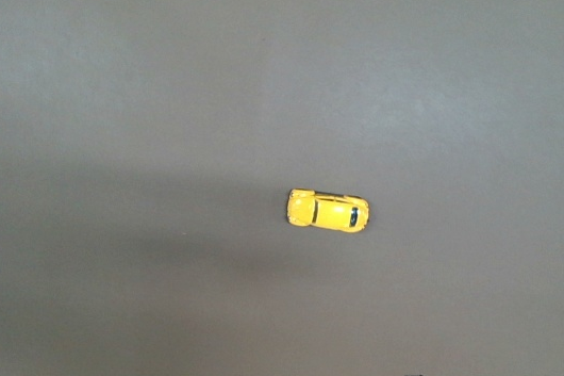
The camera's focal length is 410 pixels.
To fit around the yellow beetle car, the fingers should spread 5 cm.
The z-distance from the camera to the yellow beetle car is 51 cm.
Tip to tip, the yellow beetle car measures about 10 cm.
